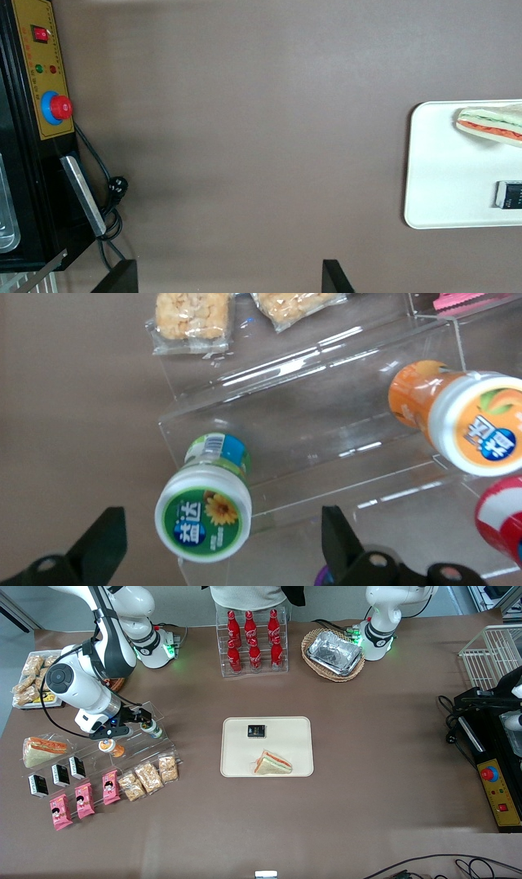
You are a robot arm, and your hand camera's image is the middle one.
Q1. To line the tool tip up with the orange-lidded bottle at column 460, row 415, do you move up or down in the image?
A1. up

Q2. Checking alignment with the orange-lidded bottle at column 460, row 415: does the arm go left or right?
A2. right

Q3. Please report the left/right offset of the stand at column 330, row 438 from the gripper. Report lengths in centimeters.
A3. 9.5 to the right

Q4. How far are the tips of the gripper jaws from the green gum at column 203, row 508 (centimeters)? Leave out the unit.
A4. 3.4

Q5. Forward gap along the approach axis between gripper tips and the stand at column 330, row 438 (centimeters)? Leave out the unit.
A5. 19.5

Q6. Estimate the camera's range to the orange-lidded bottle at column 460, row 415. Report lengths in centimeters. Leave out the unit.
A6. 17.1

